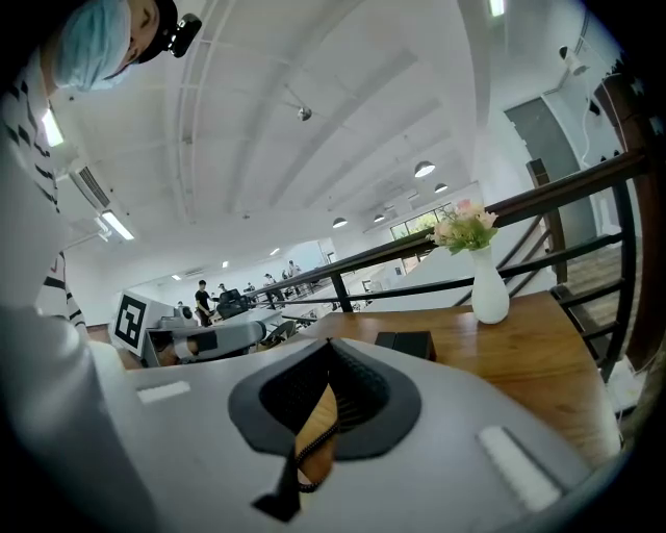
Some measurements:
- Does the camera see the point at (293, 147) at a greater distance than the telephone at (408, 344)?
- Yes.
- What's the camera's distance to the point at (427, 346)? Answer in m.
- Around 0.286m.
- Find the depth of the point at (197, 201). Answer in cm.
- Around 361.0cm.
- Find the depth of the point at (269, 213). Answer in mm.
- Around 5546mm.
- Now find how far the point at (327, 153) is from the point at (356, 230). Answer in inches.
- Around 130.0in.
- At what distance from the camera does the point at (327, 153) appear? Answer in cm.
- Around 376.3cm.
